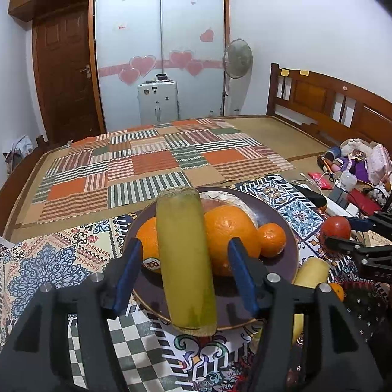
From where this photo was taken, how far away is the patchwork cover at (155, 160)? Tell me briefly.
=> 0.784 m, roughly.
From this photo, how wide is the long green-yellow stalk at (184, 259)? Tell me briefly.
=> The long green-yellow stalk at (184, 259): about 0.035 m.
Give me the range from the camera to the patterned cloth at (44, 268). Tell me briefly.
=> 0.182 m.
